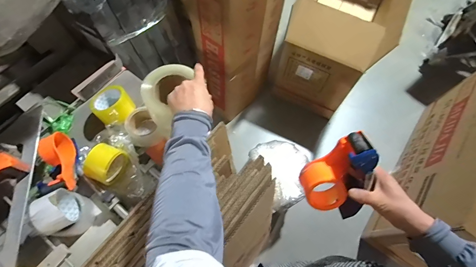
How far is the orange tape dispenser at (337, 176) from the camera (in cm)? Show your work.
Endpoints: (309, 204), (377, 153)
True size ≈ 15.1 cm
Size in pixels = √((377 - 309)² + (204 - 153)²) = 85 px
Focal length ≈ 270 px
Distance = focal length · true size / size in pixels = 270 · 15.1 / 85 = 48.0 cm
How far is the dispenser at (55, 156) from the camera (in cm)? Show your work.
Endpoints: (56, 131), (56, 183)
True size ≈ 12.6 cm
Size in pixels = 183 - 131 = 52 px
Distance = focal length · true size / size in pixels = 270 · 12.6 / 52 = 65.4 cm
